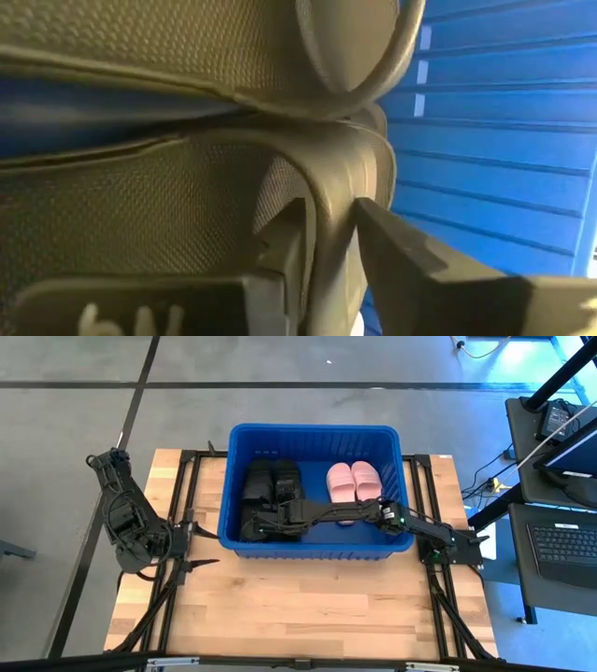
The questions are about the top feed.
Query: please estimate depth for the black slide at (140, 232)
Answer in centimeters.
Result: I'd say 9.2 cm.
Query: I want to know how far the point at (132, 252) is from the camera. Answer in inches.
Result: Roughly 3.6 in from the viewpoint.
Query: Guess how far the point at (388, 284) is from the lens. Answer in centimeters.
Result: 7.7 cm.
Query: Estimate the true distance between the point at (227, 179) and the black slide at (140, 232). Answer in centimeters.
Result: 3.2 cm or so.
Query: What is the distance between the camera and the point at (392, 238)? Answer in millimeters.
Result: It's about 75 mm away.
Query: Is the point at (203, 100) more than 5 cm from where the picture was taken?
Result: Yep
